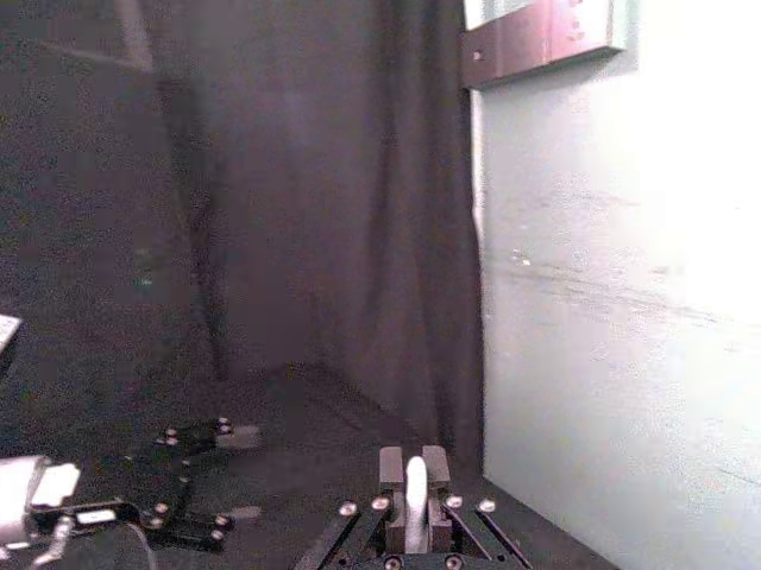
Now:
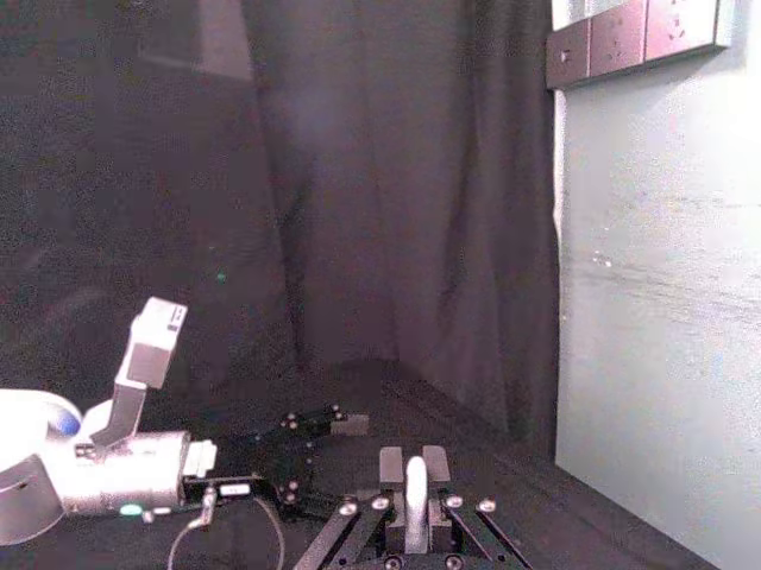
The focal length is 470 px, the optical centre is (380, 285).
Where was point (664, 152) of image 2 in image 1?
[572, 151]
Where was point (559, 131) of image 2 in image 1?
[477, 130]
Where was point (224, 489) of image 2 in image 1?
[83, 517]
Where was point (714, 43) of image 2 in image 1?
[608, 45]
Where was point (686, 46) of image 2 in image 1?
[585, 48]
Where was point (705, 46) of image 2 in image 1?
[601, 49]
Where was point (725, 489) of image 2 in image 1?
[636, 478]
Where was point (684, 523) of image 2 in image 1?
[601, 513]
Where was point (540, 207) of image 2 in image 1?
[460, 206]
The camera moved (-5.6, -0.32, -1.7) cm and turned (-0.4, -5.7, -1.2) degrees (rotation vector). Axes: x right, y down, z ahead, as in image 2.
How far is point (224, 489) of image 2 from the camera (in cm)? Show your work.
In image 1: (83, 517)
Lens distortion: small
Without the rotation = (83, 517) rotated by (0.4, 5.7, 1.2) degrees = (141, 495)
Disparity in x = 141 − 224 = -83 px
Pixels from centre = 141 − 380 = -239 px
Depth = (focal length × move right − pixels from centre × move ahead) / disparity = (470 × (-5.6) − (-239) × (-1.7)) / (-83) = (-2632 − 406.3) / (-83) = -3038.3 / (-83) = 36.6 cm
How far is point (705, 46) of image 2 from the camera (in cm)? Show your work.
In image 1: (601, 49)
Lens distortion: small
Without the rotation = (601, 49) rotated by (0.4, 5.7, 1.2) degrees = (667, 37)
Disparity in x = 667 − 705 = -38 px
Pixels from centre = 667 − 380 = 287 px
Depth = (focal length × move right − pixels from centre × move ahead) / disparity = (470 × (-5.6) − 287 × (-1.7)) / (-38) = (-2632 − (-487.9)) / (-38) = -2144.1 / (-38) = 56.4 cm
